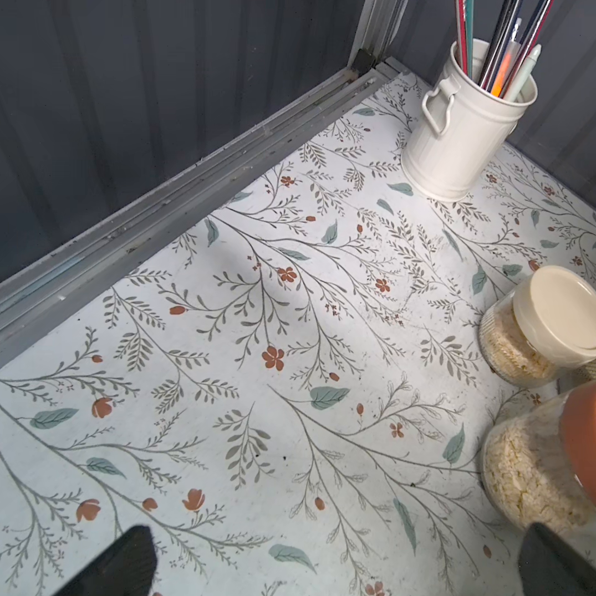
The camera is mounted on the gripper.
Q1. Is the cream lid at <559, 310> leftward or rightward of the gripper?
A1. Right

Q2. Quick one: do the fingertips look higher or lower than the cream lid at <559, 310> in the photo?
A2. Lower

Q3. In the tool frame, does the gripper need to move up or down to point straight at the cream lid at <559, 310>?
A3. Down

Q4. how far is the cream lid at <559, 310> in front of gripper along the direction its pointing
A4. 20.9 centimetres

